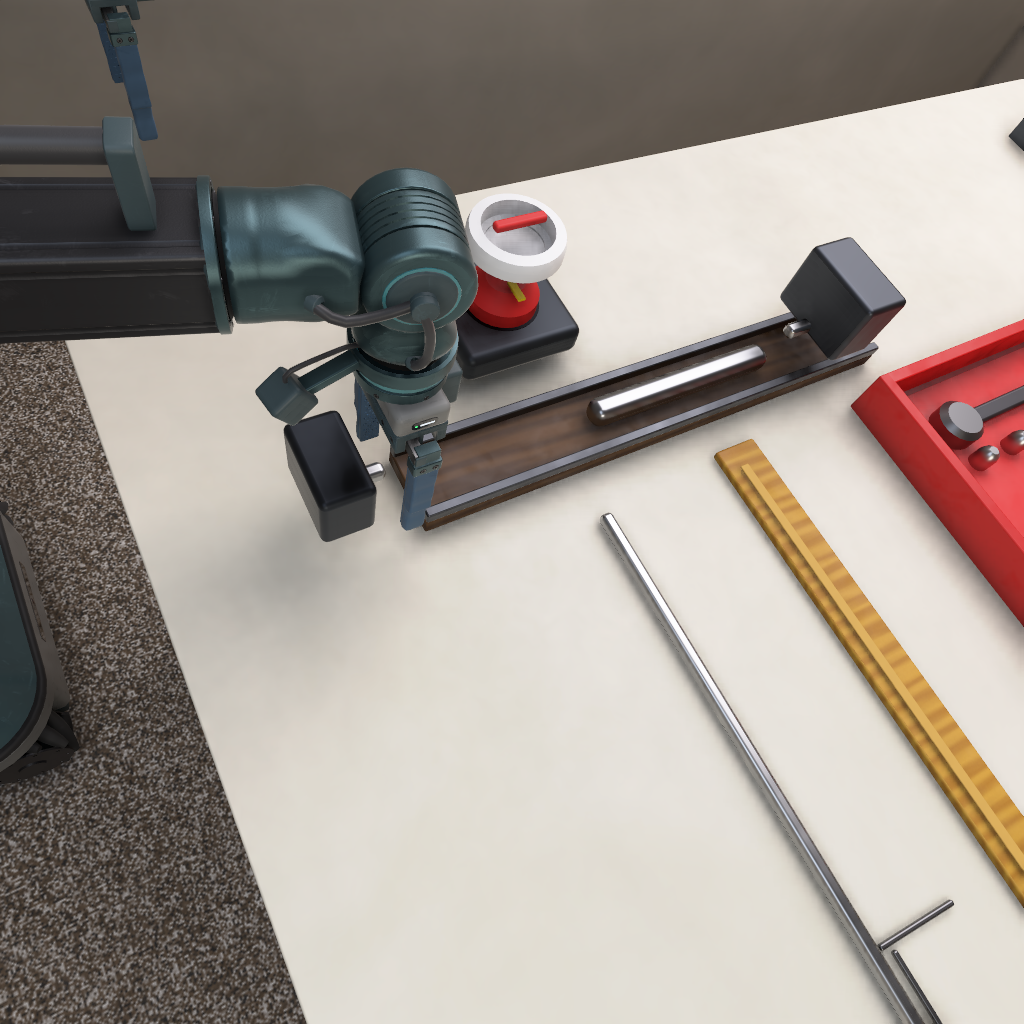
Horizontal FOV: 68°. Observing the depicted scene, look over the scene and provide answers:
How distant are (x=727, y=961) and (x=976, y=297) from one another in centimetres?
85.6

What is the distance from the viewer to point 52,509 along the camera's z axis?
4.498ft

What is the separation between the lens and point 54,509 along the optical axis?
1.37 m

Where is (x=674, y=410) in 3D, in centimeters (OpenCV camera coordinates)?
(16.4, -10.3, 76.0)

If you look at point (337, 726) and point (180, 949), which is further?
point (180, 949)

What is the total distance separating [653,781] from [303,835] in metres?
0.27

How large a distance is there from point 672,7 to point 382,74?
699mm

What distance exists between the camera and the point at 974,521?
2.455 feet

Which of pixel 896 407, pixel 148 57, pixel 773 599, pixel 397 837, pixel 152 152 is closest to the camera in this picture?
pixel 397 837

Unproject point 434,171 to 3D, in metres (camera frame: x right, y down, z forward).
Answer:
(-0.181, -0.797, 1.757)

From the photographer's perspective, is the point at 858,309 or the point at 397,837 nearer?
the point at 397,837

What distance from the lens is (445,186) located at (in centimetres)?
40.8

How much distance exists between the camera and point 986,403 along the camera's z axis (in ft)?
2.75

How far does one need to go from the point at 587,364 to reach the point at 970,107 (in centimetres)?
89.5

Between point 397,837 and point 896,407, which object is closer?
point 397,837

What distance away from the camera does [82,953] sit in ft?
3.55

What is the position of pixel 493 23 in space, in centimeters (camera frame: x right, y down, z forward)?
(-3.7, -97.9, 150.4)

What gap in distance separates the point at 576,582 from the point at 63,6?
1.20 meters

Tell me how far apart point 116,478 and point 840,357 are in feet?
2.31

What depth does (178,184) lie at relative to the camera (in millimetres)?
367

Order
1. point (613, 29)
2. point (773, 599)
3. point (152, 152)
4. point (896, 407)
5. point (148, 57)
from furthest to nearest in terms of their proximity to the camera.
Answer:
point (613, 29), point (152, 152), point (148, 57), point (896, 407), point (773, 599)

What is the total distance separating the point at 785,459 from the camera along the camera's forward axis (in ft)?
2.56

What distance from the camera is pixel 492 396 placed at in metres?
0.75
